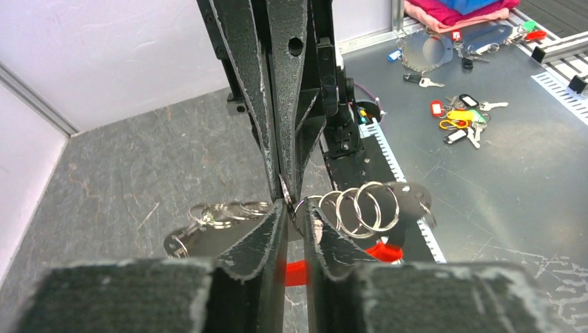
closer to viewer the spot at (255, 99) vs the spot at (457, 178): the spot at (255, 99)
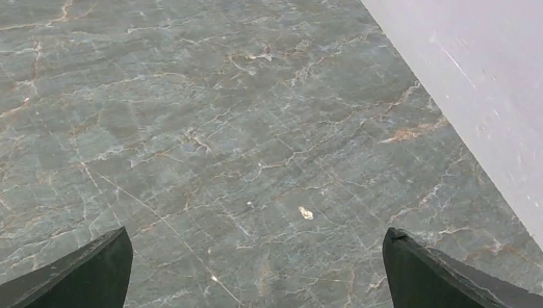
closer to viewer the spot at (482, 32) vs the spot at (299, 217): the spot at (299, 217)
